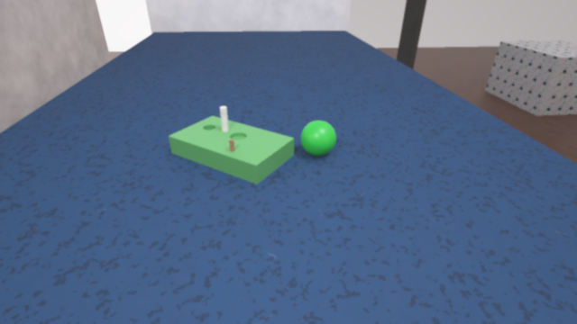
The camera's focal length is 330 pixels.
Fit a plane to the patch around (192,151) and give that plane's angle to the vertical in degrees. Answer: 0°
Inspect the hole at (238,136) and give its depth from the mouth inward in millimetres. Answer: 5 millimetres
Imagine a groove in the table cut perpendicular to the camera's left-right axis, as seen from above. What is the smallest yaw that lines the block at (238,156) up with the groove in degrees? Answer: 59°
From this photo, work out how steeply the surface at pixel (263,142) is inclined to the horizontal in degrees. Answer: 0°
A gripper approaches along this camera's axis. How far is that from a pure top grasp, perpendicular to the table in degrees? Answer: 60°
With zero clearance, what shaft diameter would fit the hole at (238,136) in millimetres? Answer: 21 millimetres
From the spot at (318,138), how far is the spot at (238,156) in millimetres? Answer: 95 millimetres
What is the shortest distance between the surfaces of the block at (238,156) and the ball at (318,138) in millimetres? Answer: 9 millimetres
